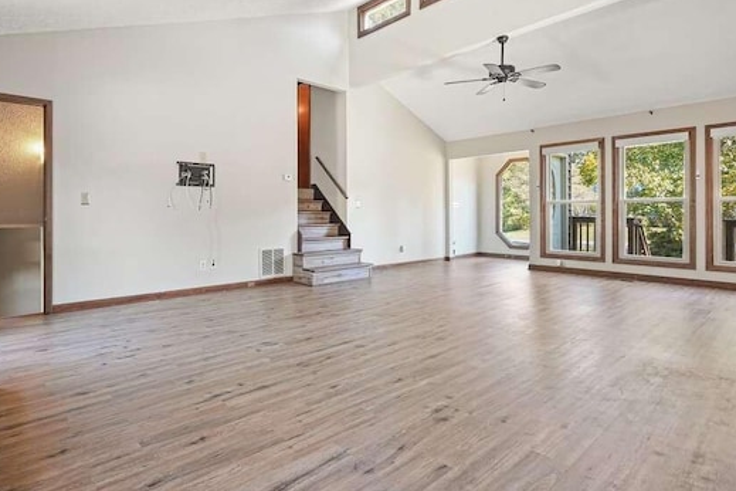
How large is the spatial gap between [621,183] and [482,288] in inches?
128

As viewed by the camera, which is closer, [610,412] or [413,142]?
[610,412]

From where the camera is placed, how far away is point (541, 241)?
8.13m

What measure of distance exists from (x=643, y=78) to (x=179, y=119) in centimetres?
632

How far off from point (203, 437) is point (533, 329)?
294cm

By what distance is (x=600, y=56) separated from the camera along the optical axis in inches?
227

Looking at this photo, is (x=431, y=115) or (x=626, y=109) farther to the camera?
(x=431, y=115)

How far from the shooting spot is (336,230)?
24.7 feet

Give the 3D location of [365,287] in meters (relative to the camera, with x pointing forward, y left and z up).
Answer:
(6.20, 0.04, -0.59)

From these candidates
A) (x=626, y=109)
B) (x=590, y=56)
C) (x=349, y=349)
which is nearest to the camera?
(x=349, y=349)

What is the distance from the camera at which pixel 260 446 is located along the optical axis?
1980 millimetres

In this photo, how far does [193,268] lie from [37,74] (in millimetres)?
2664

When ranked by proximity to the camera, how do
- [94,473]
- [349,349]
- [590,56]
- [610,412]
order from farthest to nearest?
[590,56], [349,349], [610,412], [94,473]

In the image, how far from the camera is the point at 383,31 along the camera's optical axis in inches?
258

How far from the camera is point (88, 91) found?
15.3 ft

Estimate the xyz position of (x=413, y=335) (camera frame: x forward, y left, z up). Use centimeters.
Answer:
(375, -39, -77)

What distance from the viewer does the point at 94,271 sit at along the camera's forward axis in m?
4.81

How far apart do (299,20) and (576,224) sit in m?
5.87

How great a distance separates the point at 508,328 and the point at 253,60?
4.89 metres

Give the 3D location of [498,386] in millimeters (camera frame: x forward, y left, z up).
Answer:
(2656, -789, -850)

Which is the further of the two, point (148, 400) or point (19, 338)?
point (19, 338)

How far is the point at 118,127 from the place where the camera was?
16.0ft

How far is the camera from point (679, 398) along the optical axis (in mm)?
2490
